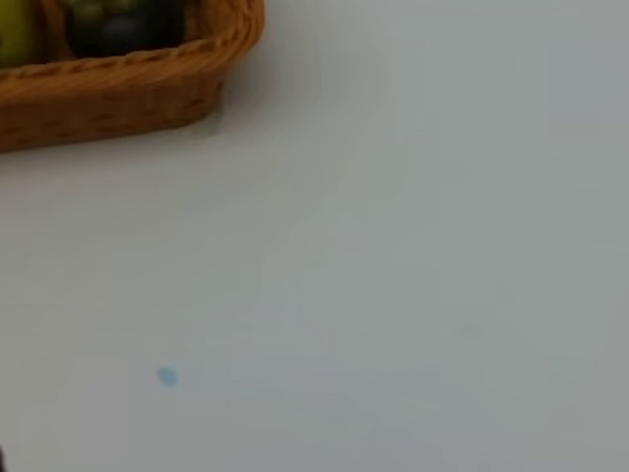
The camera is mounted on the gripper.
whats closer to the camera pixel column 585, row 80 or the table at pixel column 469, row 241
the table at pixel column 469, row 241
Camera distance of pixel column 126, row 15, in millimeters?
about 521 millimeters
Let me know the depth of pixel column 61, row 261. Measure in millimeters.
about 486 millimeters
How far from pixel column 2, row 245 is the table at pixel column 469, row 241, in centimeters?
about 22.9 centimeters
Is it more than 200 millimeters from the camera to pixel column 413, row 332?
yes
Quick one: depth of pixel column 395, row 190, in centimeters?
about 50.6 centimeters
